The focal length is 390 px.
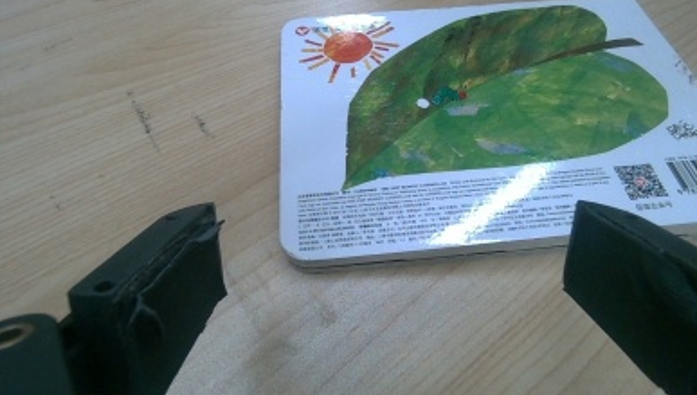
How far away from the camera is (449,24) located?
190mm

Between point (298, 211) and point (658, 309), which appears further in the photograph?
point (298, 211)

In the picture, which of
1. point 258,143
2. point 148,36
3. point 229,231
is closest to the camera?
point 229,231

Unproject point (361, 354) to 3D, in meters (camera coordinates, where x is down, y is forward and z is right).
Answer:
(0.051, 0.126, 0.004)

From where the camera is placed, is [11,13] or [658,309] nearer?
[658,309]

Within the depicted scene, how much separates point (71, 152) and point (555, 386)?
204 mm

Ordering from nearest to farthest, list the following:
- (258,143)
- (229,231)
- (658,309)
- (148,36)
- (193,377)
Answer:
1. (658,309)
2. (193,377)
3. (229,231)
4. (258,143)
5. (148,36)

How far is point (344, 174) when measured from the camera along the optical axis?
148 mm

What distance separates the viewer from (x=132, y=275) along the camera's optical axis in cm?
6.2

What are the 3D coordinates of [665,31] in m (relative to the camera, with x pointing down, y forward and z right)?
(-0.090, 0.209, 0.172)

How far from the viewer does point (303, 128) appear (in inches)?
6.28

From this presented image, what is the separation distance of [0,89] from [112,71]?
5.0 cm

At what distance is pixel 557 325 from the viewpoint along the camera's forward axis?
0.130m

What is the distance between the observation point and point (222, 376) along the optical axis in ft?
0.402

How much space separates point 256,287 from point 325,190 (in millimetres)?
42

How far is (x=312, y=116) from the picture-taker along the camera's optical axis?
163 millimetres

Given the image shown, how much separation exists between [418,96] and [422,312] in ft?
0.292

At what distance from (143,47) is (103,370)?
18.6 cm

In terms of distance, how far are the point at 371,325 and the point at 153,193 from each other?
10.0cm

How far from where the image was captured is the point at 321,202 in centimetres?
14.2

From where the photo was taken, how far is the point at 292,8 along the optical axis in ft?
0.711

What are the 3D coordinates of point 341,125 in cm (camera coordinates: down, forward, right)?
(-2.9, 16.0, -0.3)

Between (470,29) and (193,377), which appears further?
(470,29)
